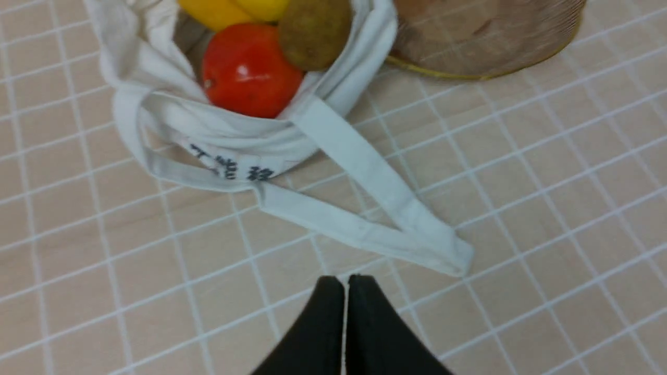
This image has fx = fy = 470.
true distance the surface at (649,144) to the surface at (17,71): 0.552 metres.
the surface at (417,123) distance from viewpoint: 0.406 metres.
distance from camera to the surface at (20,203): 0.356 metres.
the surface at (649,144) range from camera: 0.412 metres.
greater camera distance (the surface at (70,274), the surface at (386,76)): The surface at (386,76).
